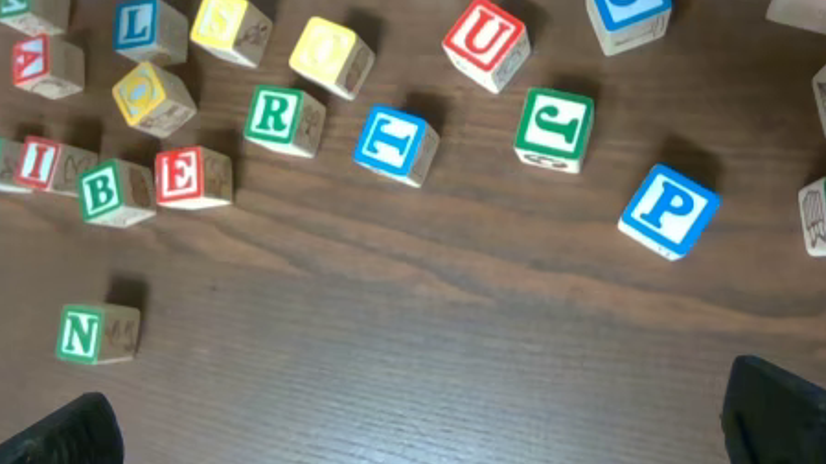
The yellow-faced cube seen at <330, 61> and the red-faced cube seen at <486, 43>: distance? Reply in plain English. They're about 8.2 centimeters apart.
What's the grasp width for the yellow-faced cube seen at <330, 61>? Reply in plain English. Close to 3.9 centimeters.
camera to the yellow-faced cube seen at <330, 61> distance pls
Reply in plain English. Roughly 31.1 centimeters from the viewpoint.
